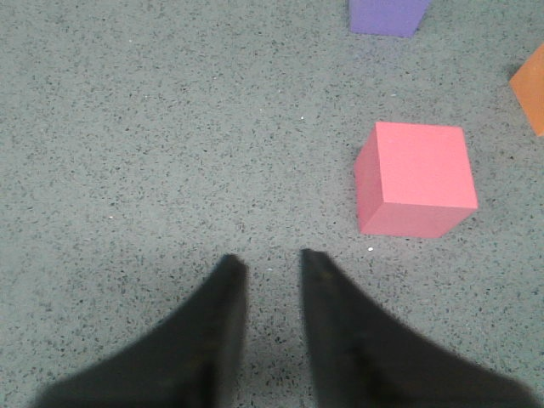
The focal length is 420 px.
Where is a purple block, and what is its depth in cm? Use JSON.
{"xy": [384, 17], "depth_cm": 38.1}
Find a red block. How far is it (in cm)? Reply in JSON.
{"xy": [416, 191], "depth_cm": 25.9}
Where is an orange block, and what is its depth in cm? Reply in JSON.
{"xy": [528, 81], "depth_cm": 36.2}
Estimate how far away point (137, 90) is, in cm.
34.8
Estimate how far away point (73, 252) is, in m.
0.286
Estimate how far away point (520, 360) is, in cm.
27.7
